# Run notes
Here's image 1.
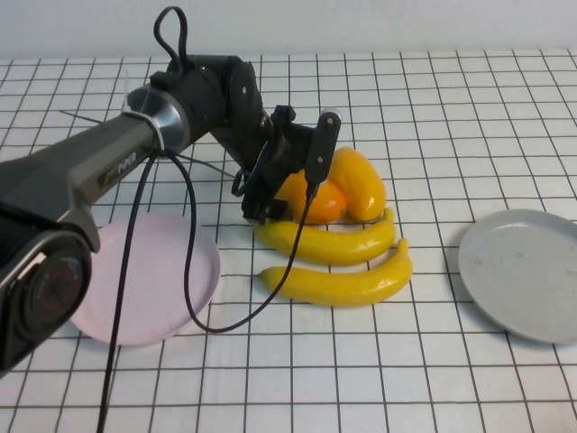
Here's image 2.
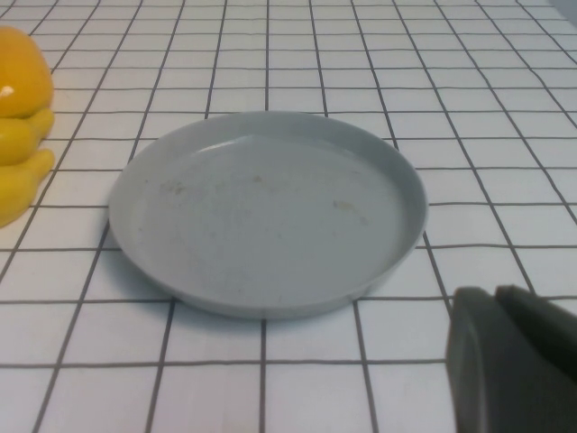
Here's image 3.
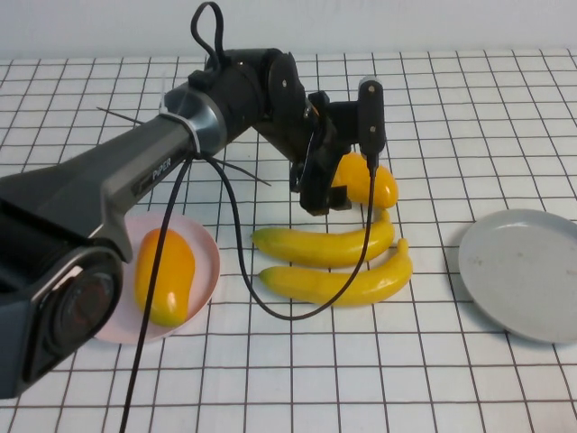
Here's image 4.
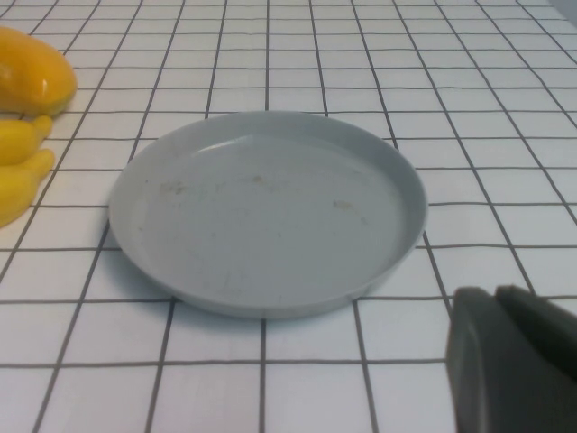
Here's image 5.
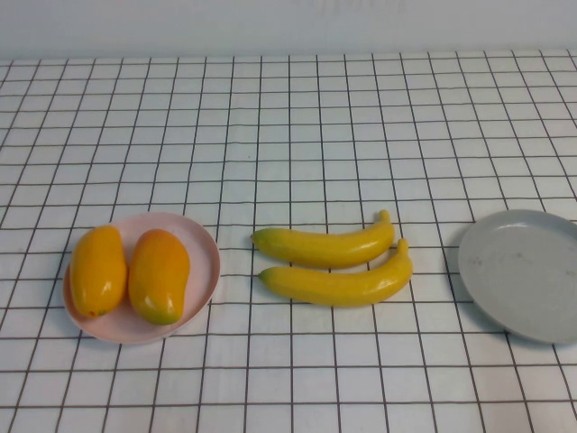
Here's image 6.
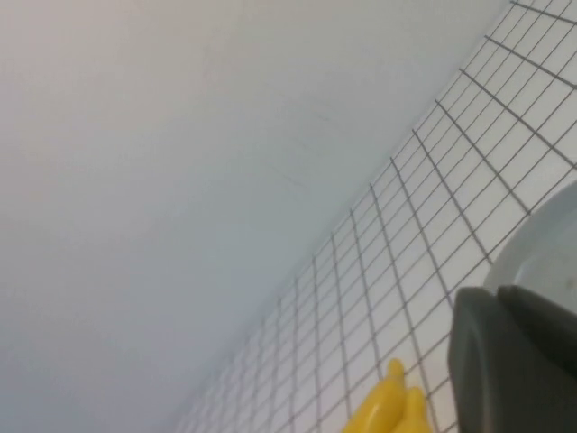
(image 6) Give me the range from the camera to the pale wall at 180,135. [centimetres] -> 76.7 centimeters
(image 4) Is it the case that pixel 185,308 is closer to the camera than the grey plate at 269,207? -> yes
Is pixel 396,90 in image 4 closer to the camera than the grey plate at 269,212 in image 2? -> no
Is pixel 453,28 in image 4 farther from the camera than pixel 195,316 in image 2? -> yes
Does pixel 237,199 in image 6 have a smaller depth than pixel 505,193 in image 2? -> no
